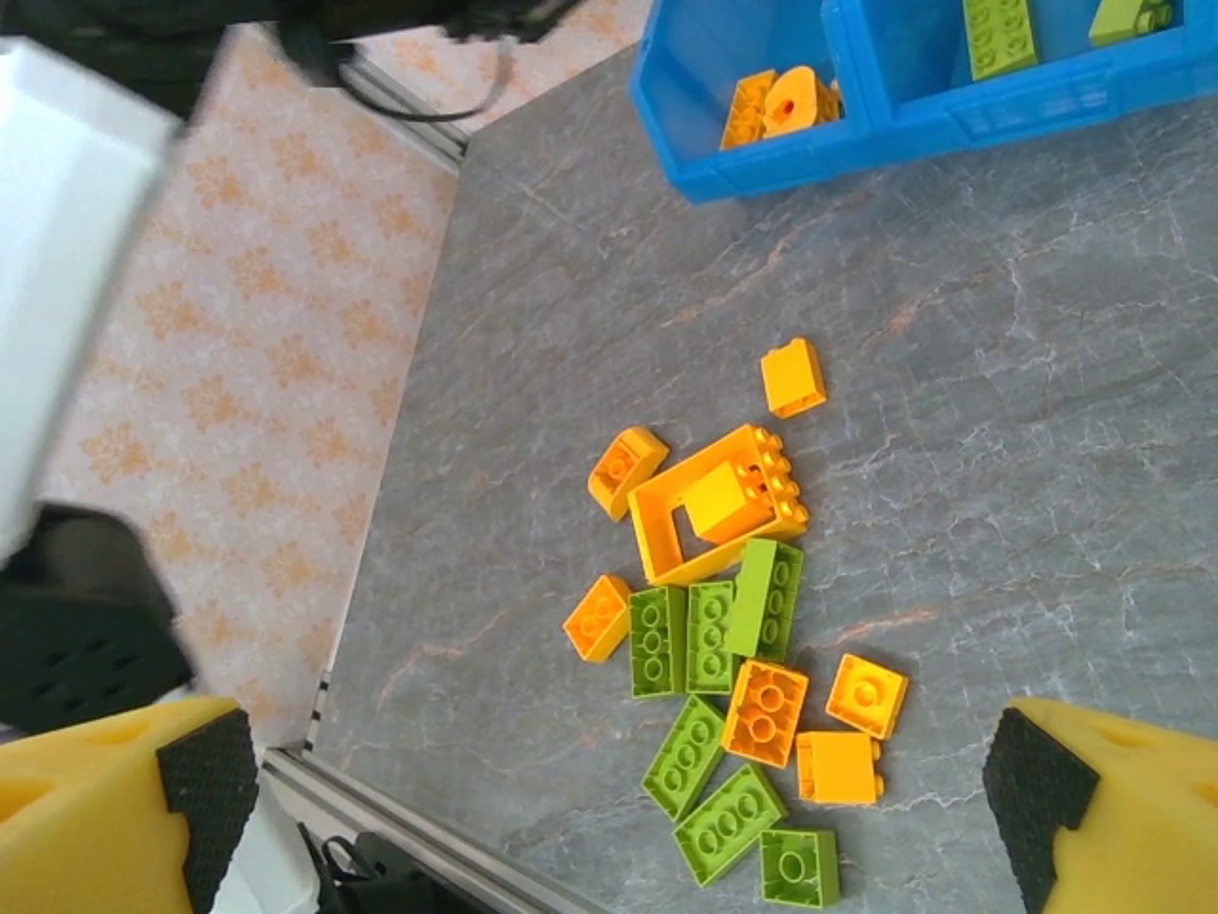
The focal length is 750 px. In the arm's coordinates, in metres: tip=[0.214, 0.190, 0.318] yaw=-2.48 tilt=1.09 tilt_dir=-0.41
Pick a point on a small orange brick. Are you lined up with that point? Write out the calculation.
Small orange brick: pixel (767, 699)
Where the gripper would land if lowered straight down: (1130, 776)
Gap right in the picture ≈ -0.152 m
Gap up in the picture ≈ 0.040 m
Picture right, in the arm's axes = (cos(yaw), sin(yaw)) = (cos(-2.48), sin(-2.48)) = (-0.789, -0.614)
Picture up, in the arm's axes = (-sin(yaw), cos(yaw)) = (0.614, -0.789)
Move = gap right × picture right + gap up × picture up = -0.152 × (-0.789, -0.614) + 0.040 × (0.614, -0.789) = (0.144, 0.062) m
Target = tip + move = (0.214, 0.190) + (0.144, 0.062) = (0.358, 0.252) m
Distance to move = √(0.144² + 0.062²) = 0.157 m
Lined up (within 0.02 m)? 0.157 ≥ 0.02, so no
